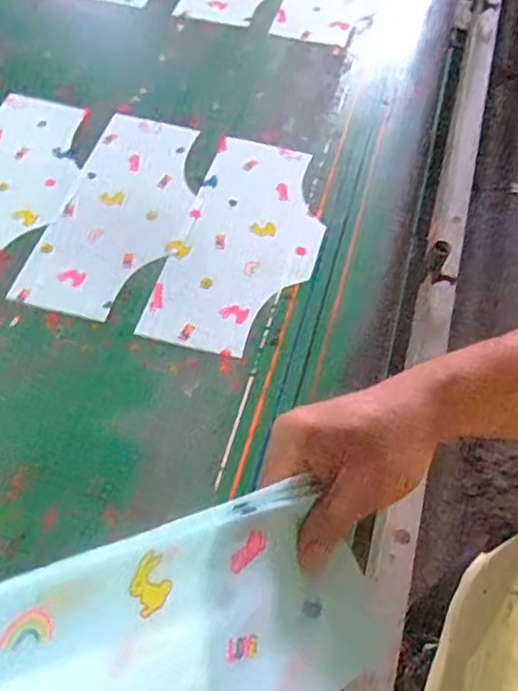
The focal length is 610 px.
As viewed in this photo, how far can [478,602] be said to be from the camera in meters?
0.383

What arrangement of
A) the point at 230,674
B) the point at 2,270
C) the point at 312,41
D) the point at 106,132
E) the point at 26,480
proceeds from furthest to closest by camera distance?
1. the point at 312,41
2. the point at 106,132
3. the point at 2,270
4. the point at 26,480
5. the point at 230,674

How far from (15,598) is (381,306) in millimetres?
553

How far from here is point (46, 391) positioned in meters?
0.616

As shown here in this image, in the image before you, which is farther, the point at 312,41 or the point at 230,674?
the point at 312,41

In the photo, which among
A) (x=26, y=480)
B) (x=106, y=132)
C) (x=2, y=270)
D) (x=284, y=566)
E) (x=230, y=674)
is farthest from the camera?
(x=106, y=132)

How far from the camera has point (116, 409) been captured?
0.610 m

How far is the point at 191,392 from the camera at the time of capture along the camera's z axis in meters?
0.613

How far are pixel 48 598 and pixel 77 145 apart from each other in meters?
0.682

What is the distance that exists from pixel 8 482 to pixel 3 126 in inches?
19.38

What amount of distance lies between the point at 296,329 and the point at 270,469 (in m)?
0.322

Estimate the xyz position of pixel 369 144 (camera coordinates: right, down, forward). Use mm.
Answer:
(142, -257, 814)

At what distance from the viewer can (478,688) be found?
33.8cm

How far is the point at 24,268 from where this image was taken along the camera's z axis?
694 mm

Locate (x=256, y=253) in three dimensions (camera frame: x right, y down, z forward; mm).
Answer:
(-3, -102, 704)

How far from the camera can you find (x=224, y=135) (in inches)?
32.20

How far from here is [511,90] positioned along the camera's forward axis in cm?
255.2

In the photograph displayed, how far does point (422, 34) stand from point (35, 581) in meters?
0.965

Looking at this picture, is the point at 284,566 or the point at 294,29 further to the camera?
the point at 294,29

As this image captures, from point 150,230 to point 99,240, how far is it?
0.059m

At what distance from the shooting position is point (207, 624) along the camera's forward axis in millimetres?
289

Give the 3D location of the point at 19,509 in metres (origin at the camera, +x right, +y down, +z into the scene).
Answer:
(-0.222, 0.153, 0.560)

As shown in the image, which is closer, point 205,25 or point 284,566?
point 284,566
